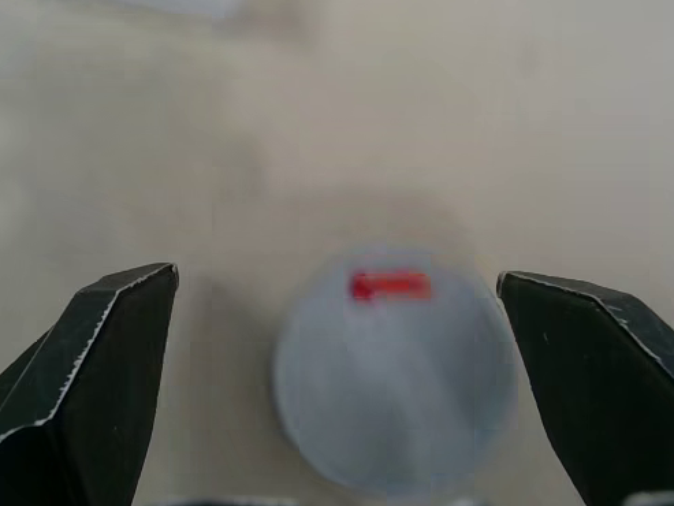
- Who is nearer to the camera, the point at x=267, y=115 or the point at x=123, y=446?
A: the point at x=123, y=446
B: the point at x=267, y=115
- A
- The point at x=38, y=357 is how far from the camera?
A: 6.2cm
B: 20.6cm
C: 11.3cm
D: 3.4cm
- A
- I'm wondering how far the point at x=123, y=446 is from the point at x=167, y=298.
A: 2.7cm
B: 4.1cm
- A
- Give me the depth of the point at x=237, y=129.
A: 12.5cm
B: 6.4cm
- A
